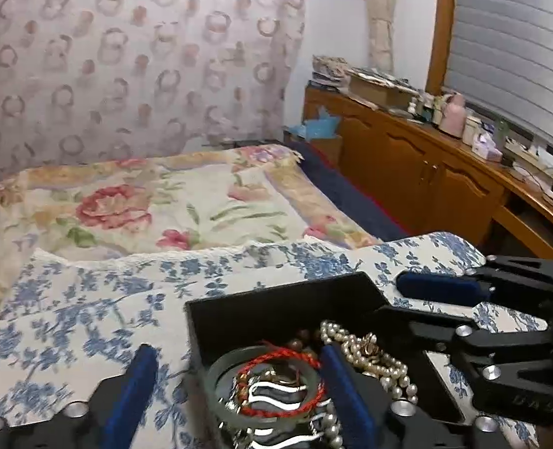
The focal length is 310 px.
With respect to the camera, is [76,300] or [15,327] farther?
[76,300]

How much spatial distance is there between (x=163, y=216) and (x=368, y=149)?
126.8 cm

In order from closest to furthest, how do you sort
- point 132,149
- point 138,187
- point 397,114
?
1. point 138,187
2. point 397,114
3. point 132,149

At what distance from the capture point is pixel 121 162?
3.703ft

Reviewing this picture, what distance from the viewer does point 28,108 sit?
1263 mm

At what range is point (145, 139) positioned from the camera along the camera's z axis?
69.71 inches

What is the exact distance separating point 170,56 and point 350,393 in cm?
194.6

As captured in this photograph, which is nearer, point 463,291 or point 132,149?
point 463,291

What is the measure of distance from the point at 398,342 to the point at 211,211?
79.1 centimetres

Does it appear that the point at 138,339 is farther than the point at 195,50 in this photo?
No

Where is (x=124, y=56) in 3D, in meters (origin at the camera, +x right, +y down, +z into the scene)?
(-0.830, -1.020, 1.438)

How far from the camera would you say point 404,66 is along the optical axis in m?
1.75

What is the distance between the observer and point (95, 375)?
165mm

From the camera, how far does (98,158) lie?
65.44 inches

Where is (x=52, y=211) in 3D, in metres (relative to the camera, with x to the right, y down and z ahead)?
(-0.713, -0.068, 0.795)

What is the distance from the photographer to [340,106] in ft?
6.03

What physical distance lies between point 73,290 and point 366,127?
1650 mm

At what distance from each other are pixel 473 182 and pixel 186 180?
1.19m

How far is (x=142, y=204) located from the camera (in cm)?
89.3

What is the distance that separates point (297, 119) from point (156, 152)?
1.04 meters

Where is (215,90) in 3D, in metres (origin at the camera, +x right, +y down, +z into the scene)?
(-0.360, -0.873, 1.812)

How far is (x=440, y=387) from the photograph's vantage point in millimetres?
140

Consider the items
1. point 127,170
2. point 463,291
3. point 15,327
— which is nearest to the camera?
point 463,291
